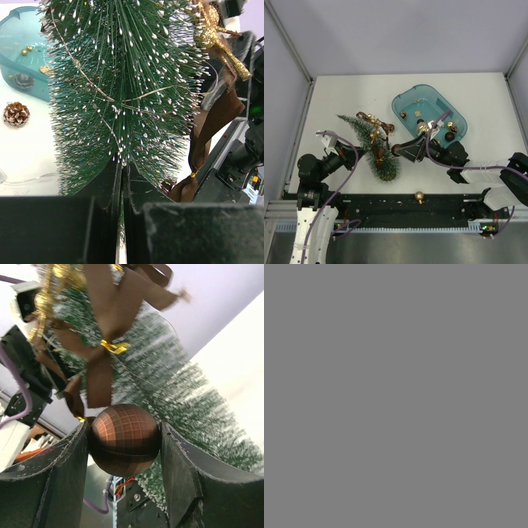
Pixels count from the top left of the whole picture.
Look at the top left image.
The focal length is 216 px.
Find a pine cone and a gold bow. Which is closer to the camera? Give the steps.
Pine cone: at (16, 113), depth ≈ 37.8 cm
Gold bow: at (212, 34), depth ≈ 11.7 cm
Depths: 11.7 < 37.8
Answer: gold bow
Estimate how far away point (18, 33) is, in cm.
49.4
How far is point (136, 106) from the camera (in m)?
0.121
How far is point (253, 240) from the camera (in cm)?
2.9
